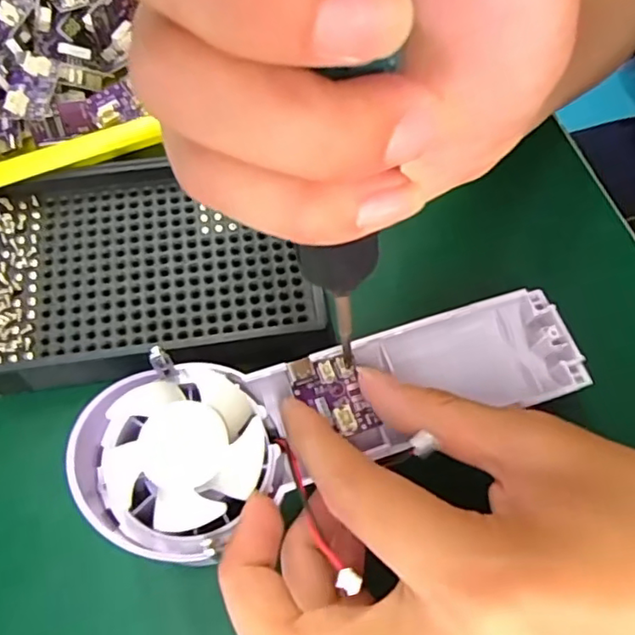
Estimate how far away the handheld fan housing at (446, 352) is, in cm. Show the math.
Edge pixels: (81, 513), (547, 296)
True size ≈ 18.1 cm
Apparent size = √((547 - 81)² + (513 - 296)²) = 514 px
Focal length ≈ 600 px
Distance = focal length · true size / apparent size = 600 · 18.1 / 514 = 21.1 cm
